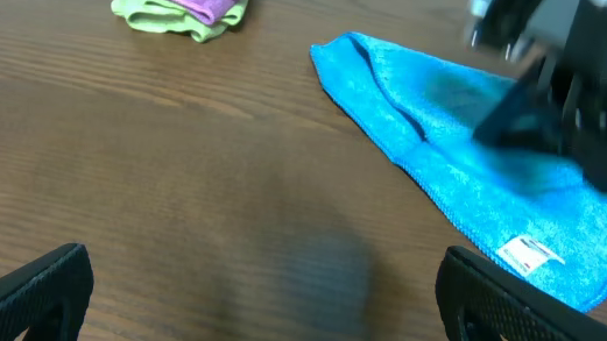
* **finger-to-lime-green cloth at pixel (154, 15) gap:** 33.6 cm
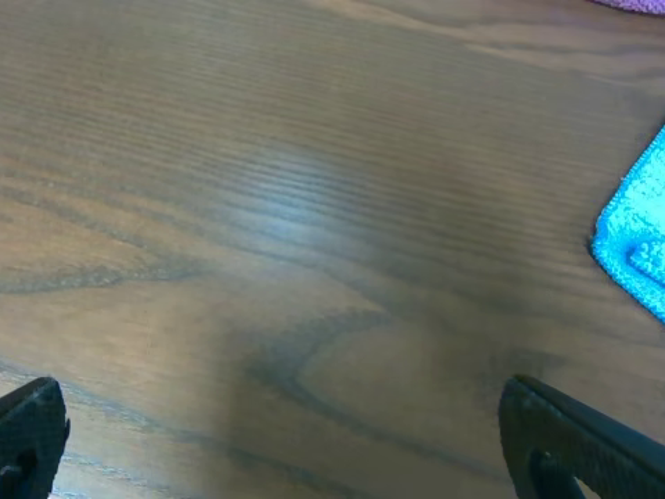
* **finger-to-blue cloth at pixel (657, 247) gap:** 22.0 cm
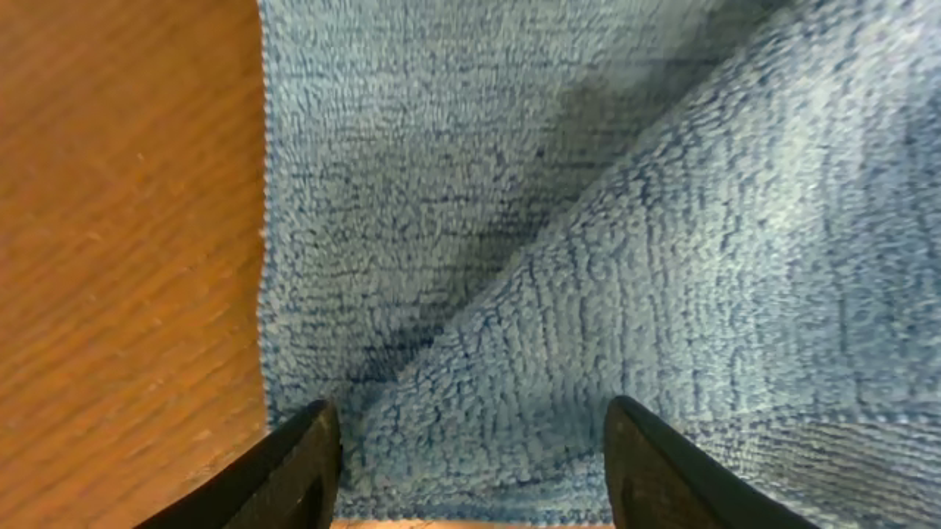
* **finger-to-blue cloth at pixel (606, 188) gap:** 5.6 cm
